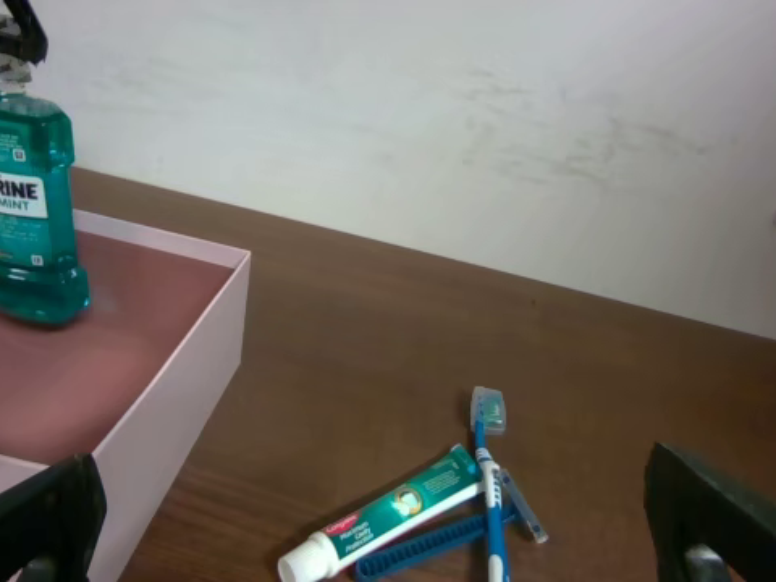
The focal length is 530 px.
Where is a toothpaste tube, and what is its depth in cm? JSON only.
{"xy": [443, 485], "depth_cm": 30.6}
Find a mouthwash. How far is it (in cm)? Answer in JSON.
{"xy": [5, 130], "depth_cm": 27.7}
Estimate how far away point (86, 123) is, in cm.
63.7
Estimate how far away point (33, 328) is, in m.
0.375
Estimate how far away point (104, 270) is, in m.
0.363
